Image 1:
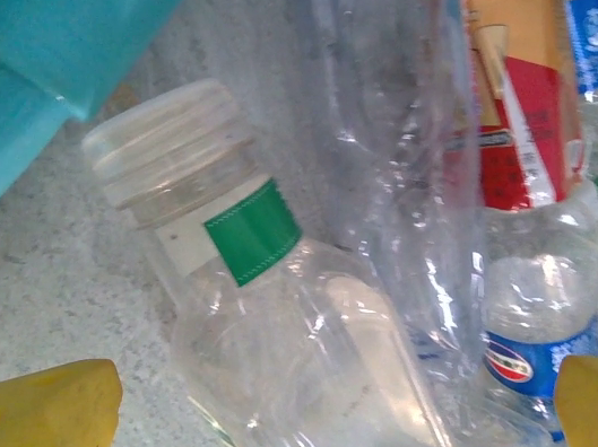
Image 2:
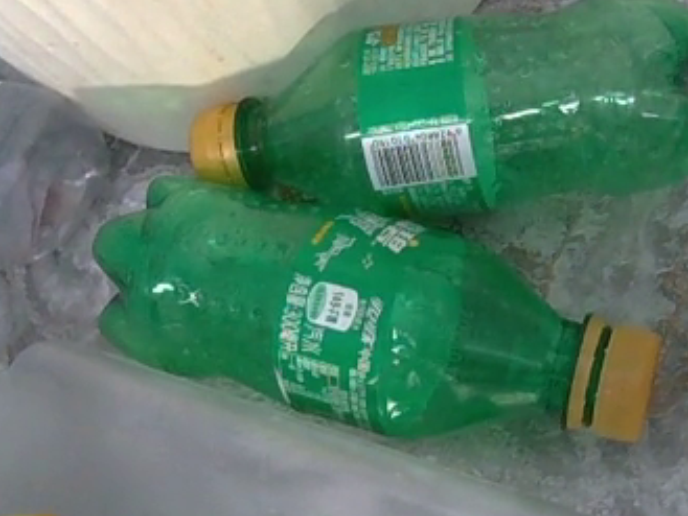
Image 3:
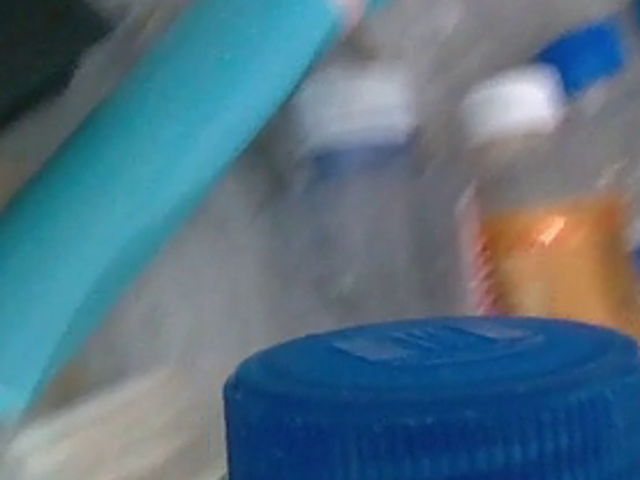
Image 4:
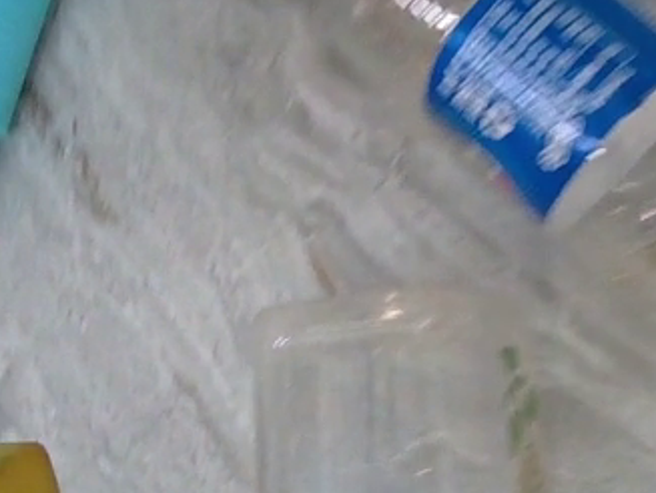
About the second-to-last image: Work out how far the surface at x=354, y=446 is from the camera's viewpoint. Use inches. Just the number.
2.6
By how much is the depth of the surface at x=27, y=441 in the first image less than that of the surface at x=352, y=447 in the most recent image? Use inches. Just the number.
6.0
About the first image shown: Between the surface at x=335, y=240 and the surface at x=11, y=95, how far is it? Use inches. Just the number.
4.6
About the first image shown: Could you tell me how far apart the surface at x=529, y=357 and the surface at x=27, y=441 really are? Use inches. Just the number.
7.4
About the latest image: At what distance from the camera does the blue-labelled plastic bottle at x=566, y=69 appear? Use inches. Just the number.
6.0
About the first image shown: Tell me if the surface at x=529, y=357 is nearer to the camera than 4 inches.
no
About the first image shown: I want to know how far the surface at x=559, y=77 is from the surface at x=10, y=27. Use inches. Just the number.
6.5
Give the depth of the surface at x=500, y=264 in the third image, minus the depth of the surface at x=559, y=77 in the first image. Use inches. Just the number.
3.9
